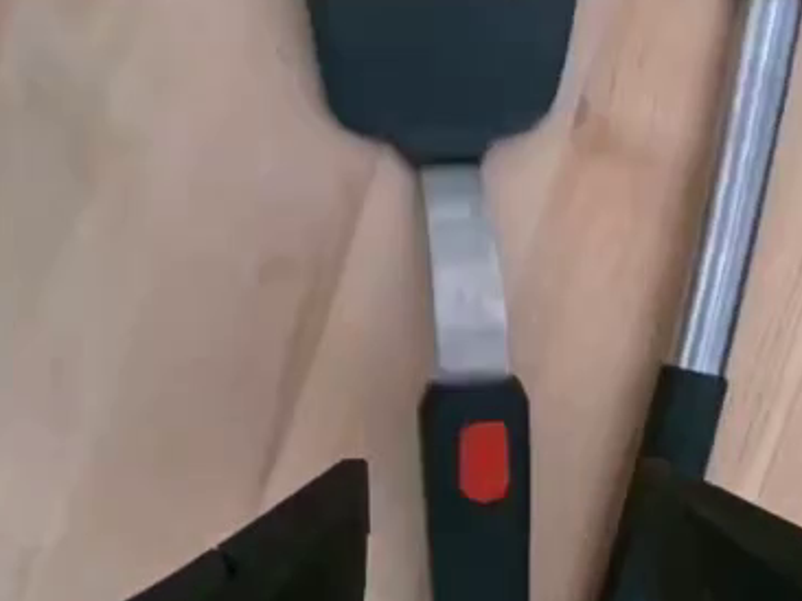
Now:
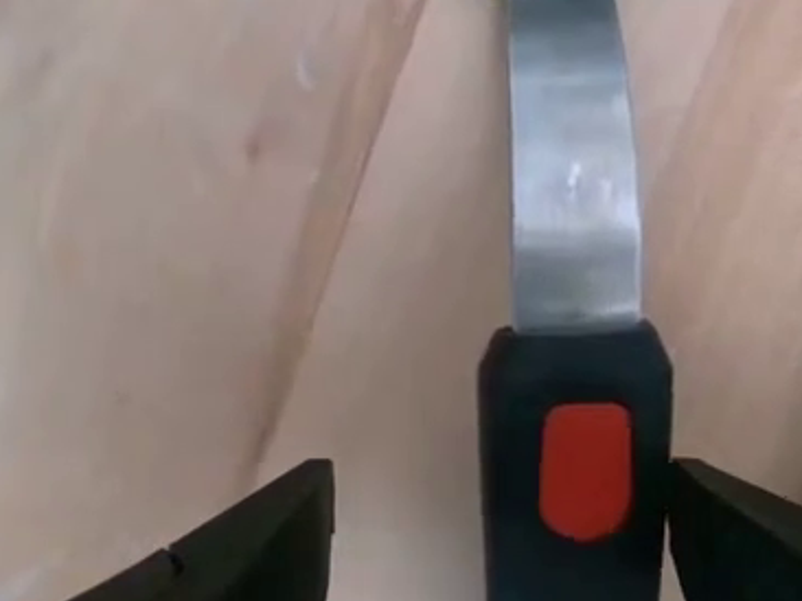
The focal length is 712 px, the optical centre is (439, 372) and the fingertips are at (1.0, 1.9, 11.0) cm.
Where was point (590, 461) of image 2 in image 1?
[487, 456]
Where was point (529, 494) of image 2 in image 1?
[453, 479]
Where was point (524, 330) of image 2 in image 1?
[445, 383]
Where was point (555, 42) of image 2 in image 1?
[452, 209]
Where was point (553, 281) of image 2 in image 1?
[459, 354]
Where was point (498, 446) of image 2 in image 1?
[432, 452]
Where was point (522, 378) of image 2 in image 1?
[445, 411]
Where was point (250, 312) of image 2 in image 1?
[263, 377]
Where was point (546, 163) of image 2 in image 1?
[451, 285]
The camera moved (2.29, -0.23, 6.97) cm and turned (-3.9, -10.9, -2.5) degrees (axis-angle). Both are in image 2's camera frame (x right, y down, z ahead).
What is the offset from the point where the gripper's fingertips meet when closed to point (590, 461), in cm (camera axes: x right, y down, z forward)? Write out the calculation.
Same point in image 1: (487, 456)
Lens distortion: small
Without the rotation = (487, 456) rotated by (3.9, 10.9, 2.5) degrees = (623, 414)
Disparity in y = 414 - 461 = -47 px
Pixels from centre = 414 - 372 = 42 px
Depth = (focal length * move down - pixels from centre * move ahead) / disparity = (712 * (-0.23) - 42 * 6.97) / (-47) = (-163.76 - 292.74) / (-47) = -456.5 / (-47) = 9.7 cm
Right of the camera = (x - centre x) * depth / focal length = (590 - 439) * 9.7 / 712 = 2.1 cm
Down from the camera = (y - centre y) * depth / focal length = (461 - 372) * 9.7 / 712 = 1.2 cm
From the fingertips = (right, down, depth) - fingertips = (2.1, 1.2, 9.7) - (1.0, 1.9, 11.0) = (1.1, -0.7, -1.3) cm
Is that point where the fingertips would close? maybe
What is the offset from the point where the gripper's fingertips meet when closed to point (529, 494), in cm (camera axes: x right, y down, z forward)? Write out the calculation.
Same point in image 1: (453, 479)
Lens distortion: small
Without the rotation = (453, 479) rotated by (3.9, 10.9, 2.5) degrees = (586, 435)
Disparity in y = 435 - 494 = -59 px
Pixels from centre = 435 - 372 = 63 px
Depth = (focal length * move down - pixels from centre * move ahead) / disparity = (712 * (-0.23) - 63 * 6.97) / (-59) = (-163.76 - 439.11) / (-59) = -602.87 / (-59) = 10.2 cm
Right of the camera = (x - centre x) * depth / focal length = (529 - 439) * 10.2 / 712 = 1.3 cm
Down from the camera = (y - centre y) * depth / focal length = (494 - 372) * 10.2 / 712 = 1.7 cm
From the fingertips = (right, down, depth) - fingertips = (1.3, 1.7, 10.2) - (1.0, 1.9, 11.0) = (0.3, -0.2, -0.8) cm
Is that point where the fingertips would close? yes
